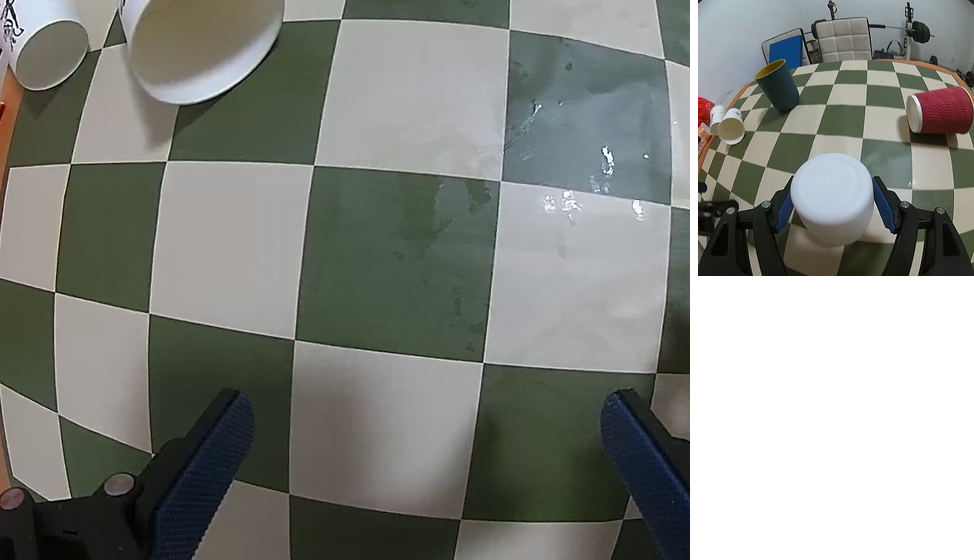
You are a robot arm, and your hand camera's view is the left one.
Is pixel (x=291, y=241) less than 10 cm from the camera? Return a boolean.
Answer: False
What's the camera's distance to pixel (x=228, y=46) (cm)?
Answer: Approximately 19.1 cm.
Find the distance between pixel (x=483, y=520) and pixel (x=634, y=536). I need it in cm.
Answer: Approximately 8.2 cm.
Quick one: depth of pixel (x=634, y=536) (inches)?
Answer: Approximately 6.1 in.
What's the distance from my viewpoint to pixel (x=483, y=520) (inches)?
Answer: Approximately 6.8 in.
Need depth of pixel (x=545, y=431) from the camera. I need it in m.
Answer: Approximately 0.167 m.
